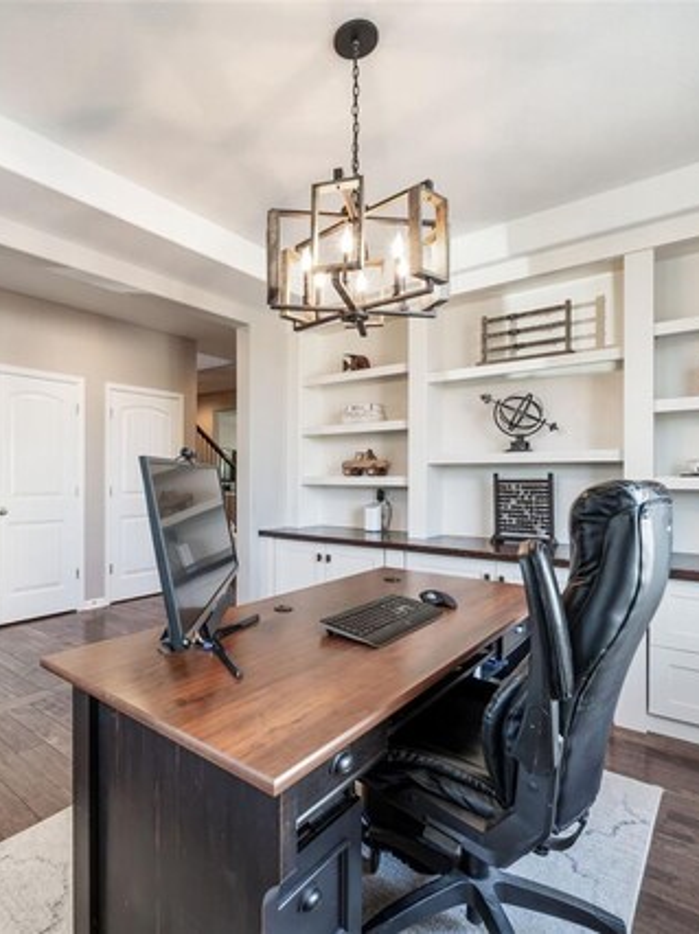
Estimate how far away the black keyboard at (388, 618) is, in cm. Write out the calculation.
Edge pixels: (321, 623), (441, 610)
Actual size ≈ 35.6 cm
Size in the image = √((441 − 321)² + (623 − 610)²) = 121 px
Focal length ≈ 540 px
Distance = focal length × actual size / size in the image = 540 × 35.6 / 121 = 158.9 cm
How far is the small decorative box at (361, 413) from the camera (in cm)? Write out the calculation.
Edge pixels: (341, 414), (385, 412)
Actual size ≈ 33.1 cm
Size in the image = √((385 − 341)² + (414 − 412)²) = 44 px
Distance = focal length × actual size / size in the image = 540 × 33.1 / 44 = 406.2 cm
